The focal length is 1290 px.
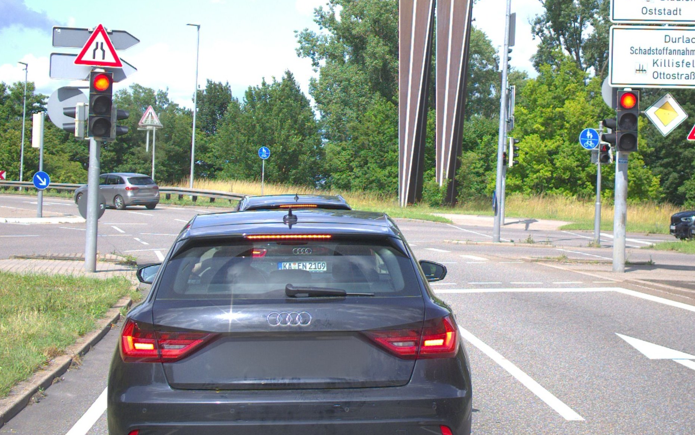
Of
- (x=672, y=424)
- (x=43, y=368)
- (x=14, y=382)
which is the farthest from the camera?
(x=43, y=368)

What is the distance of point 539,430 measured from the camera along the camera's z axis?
8357mm

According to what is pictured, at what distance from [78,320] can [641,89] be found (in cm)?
1360

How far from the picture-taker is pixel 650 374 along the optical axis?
10854 millimetres

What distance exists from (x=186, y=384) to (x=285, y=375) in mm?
492

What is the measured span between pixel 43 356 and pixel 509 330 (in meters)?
5.29

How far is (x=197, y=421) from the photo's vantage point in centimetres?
562

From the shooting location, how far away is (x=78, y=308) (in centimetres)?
1507

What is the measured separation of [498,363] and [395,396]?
5.77 m

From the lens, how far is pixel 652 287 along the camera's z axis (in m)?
19.6

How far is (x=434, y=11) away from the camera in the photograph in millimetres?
64545

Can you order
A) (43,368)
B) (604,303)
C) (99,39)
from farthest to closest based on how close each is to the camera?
(99,39) > (604,303) > (43,368)

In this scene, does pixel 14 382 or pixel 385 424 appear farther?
pixel 14 382

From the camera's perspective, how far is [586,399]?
9.49 m

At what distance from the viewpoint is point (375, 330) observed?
5682mm

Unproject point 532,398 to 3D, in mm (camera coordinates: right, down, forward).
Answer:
(1361, 1321, 9490)

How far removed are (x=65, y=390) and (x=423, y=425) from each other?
5063mm

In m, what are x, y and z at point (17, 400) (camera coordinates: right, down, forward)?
(-2.26, 1.24, 8.85)

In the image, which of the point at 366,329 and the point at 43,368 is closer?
the point at 366,329

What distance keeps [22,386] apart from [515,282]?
40.5 ft

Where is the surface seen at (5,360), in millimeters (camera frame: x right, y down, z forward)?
(-2715, 1125, 10240)

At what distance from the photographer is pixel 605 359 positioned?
1187cm

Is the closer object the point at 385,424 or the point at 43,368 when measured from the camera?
the point at 385,424
